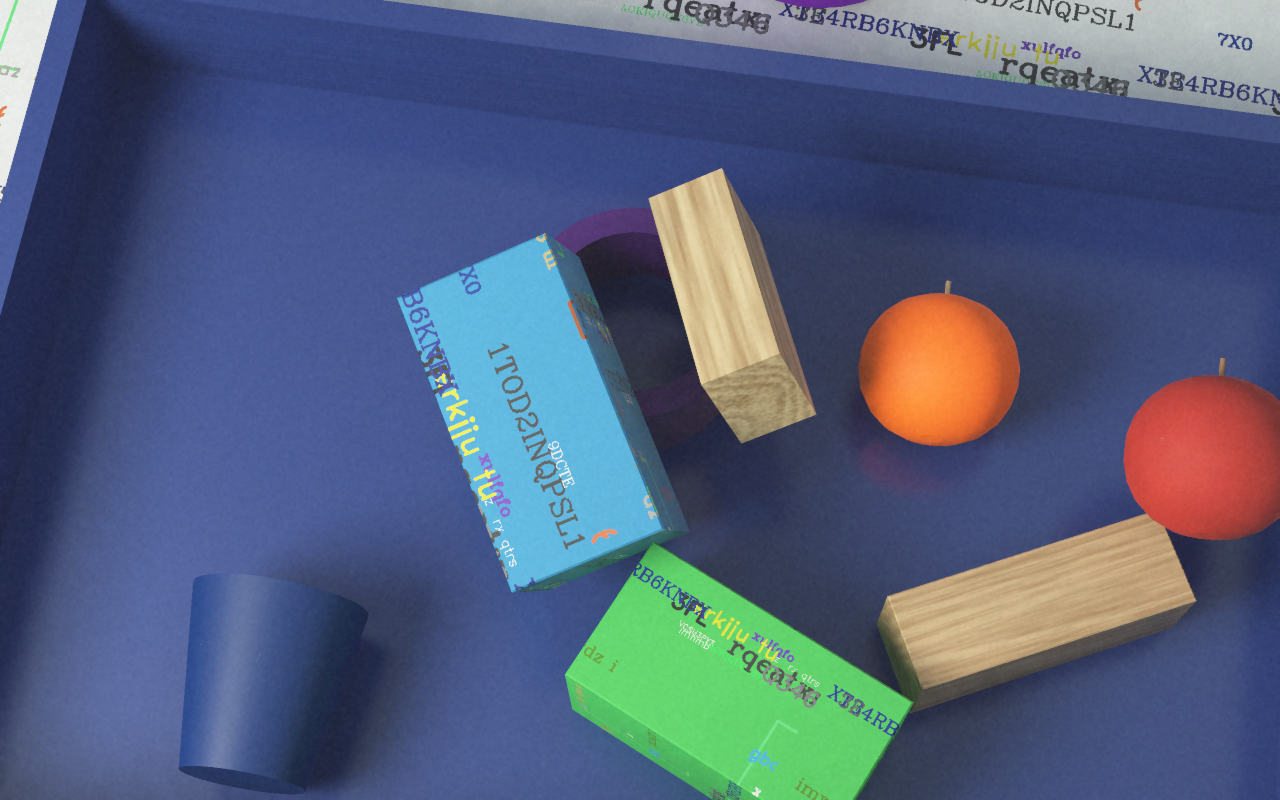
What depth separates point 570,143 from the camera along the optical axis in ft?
3.345

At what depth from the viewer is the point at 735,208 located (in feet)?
2.918

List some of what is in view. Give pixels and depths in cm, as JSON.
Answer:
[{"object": "block", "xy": [1034, 611], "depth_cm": 88.7}, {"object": "cup", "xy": [263, 679], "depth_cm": 86.3}]

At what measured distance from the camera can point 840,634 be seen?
0.937 m

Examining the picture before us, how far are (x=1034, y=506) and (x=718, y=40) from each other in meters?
0.278

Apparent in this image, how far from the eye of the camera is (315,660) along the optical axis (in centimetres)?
87.4

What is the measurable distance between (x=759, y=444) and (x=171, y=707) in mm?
287

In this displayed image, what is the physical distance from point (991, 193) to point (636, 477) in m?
0.271

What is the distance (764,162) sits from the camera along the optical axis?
39.95 inches

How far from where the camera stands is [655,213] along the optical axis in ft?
2.950

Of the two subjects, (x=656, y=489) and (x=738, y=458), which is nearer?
(x=656, y=489)

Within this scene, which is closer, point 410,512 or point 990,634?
point 990,634

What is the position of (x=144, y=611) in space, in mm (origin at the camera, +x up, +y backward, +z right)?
(-94, -944, -221)

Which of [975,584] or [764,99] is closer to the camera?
[975,584]

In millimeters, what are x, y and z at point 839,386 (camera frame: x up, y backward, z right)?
(6, -976, 92)

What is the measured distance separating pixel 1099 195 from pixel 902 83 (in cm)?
12.5

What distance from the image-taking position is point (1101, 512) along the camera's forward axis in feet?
3.130

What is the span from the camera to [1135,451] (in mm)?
870
